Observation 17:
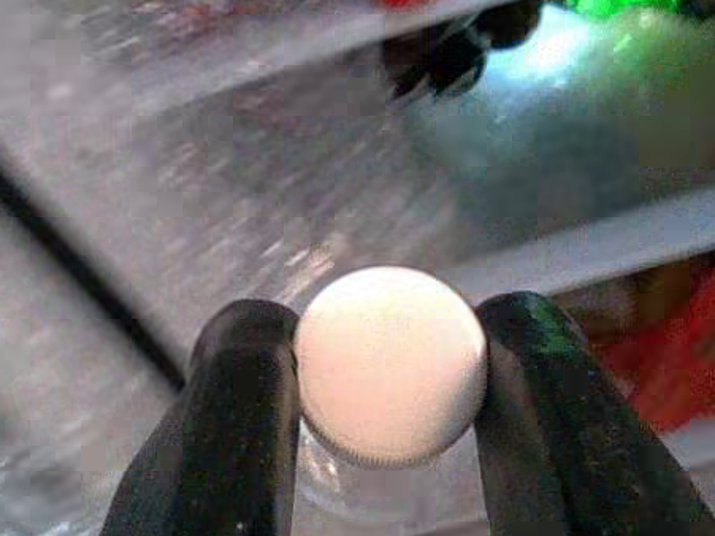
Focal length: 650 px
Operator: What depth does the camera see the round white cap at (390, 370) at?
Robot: 9.2 centimeters.
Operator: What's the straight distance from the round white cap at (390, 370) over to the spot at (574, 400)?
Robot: 2.9 centimeters.
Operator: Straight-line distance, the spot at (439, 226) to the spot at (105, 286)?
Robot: 14.1 centimeters.
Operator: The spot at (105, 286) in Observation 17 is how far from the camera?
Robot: 17.2 centimeters.
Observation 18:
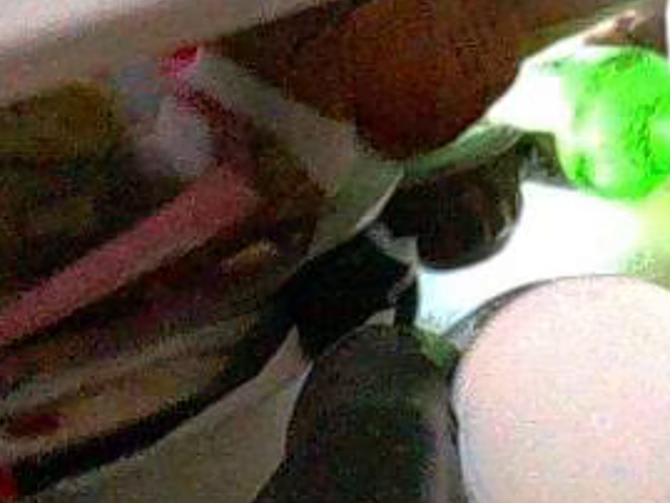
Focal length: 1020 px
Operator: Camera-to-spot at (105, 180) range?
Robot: 38.0 centimeters.
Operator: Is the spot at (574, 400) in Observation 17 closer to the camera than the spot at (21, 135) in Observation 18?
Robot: Yes.
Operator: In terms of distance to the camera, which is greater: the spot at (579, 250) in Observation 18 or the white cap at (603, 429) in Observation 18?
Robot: The spot at (579, 250) in Observation 18.
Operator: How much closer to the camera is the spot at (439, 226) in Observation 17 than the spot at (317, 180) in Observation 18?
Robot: 9.4 centimeters.
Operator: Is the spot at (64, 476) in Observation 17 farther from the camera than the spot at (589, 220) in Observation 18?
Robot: No.
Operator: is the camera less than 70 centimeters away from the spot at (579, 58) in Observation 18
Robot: Yes.
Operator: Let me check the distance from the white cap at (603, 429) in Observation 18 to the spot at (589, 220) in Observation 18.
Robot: 36.2 centimeters.
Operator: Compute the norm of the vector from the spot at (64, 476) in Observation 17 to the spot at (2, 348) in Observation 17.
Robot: 5.1 centimeters.
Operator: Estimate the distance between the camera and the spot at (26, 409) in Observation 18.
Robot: 34.1 centimeters.
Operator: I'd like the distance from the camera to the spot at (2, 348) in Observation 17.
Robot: 16.3 centimeters.
